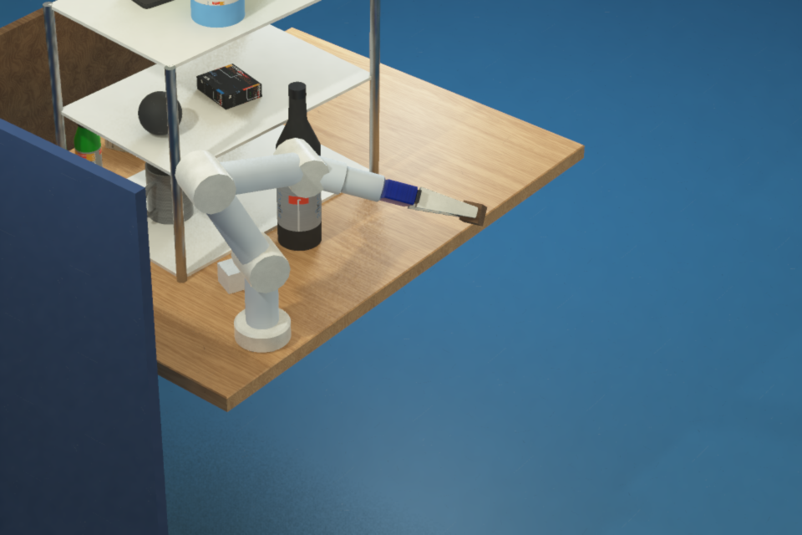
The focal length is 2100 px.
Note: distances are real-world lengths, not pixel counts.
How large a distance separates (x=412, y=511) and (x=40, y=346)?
1.169 meters

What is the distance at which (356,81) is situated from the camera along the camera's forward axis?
12.011ft

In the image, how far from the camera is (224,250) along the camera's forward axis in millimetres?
3581

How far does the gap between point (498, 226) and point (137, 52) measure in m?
1.807

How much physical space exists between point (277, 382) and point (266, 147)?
2.583 feet

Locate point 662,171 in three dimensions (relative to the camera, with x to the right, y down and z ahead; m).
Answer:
(0.649, -0.237, 5.212)

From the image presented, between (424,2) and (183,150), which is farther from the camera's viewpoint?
(424,2)

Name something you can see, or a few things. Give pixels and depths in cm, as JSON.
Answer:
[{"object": "box", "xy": [229, 86], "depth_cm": 358.7}]

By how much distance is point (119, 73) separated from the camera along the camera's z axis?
4.180 m

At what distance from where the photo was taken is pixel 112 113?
11.683 ft

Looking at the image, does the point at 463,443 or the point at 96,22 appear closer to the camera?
the point at 96,22

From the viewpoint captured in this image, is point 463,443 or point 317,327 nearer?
point 317,327

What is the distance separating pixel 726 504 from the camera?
418.7 cm

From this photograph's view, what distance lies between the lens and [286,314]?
11.094 feet

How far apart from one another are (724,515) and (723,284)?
800 mm

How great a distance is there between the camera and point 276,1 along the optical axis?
3475 mm

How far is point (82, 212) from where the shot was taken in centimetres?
297.7

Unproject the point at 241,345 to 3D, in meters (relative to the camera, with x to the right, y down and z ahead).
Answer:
(-0.255, 0.125, 3.359)
